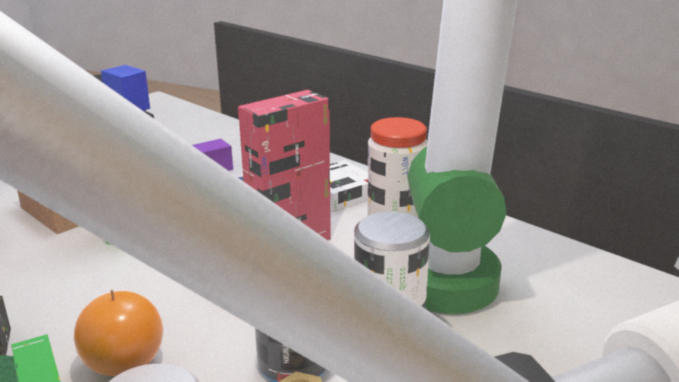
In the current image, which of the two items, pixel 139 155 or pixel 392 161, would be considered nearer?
pixel 139 155

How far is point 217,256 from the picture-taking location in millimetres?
217

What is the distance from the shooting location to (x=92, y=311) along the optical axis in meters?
0.586

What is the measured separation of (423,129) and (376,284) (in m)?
0.563

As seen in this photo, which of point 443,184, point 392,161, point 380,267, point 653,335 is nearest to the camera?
point 653,335

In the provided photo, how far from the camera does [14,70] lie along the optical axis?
0.604 feet

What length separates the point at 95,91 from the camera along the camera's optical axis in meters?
0.200

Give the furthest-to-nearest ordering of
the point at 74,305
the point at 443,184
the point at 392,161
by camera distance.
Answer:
the point at 392,161 > the point at 74,305 > the point at 443,184

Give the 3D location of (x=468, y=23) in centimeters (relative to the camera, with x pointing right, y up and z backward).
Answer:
(10.9, 14.2, -58.6)

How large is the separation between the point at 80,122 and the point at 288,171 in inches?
21.87

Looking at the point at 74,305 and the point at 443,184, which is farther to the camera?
the point at 74,305

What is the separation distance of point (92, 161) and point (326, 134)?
0.574 m

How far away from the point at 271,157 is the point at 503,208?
244mm

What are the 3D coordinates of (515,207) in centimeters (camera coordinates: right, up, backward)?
(26.8, -2.5, -105.3)

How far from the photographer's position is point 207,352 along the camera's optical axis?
63.9cm

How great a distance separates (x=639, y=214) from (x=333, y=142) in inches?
22.13

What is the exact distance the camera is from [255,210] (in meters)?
0.226

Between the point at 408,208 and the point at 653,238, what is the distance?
0.350 meters

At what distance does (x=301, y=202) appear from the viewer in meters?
0.776

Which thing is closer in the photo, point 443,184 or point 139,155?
point 139,155

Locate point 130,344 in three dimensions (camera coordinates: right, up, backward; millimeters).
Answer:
(-175, -128, -578)

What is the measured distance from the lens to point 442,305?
2.240 ft

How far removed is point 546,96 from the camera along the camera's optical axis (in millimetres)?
971
